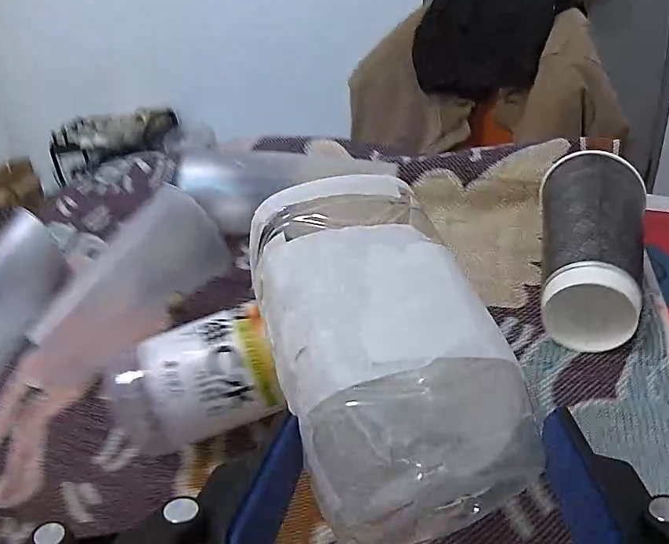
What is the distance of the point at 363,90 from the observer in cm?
99.5

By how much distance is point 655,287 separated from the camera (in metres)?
0.307

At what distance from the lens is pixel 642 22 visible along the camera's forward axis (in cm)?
121.4

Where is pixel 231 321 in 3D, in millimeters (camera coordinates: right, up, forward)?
(-54, -25, 248)

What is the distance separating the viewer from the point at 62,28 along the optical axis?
5.733ft

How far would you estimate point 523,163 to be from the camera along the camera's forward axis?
1.329 ft

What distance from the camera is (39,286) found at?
384 millimetres

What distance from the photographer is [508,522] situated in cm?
19.5

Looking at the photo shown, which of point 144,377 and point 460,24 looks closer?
point 144,377

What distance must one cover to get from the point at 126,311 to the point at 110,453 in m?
0.099

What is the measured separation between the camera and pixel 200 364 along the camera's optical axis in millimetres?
233

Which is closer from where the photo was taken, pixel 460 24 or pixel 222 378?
pixel 222 378

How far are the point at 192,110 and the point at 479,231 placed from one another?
5.825 ft

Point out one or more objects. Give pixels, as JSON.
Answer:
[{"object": "clear plastic cup", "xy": [389, 371]}]

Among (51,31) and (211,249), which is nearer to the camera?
(211,249)

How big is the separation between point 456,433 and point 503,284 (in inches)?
10.06

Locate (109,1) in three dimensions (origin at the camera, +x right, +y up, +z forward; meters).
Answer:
(-1.000, 1.124, 1.639)

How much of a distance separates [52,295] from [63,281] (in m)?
0.018
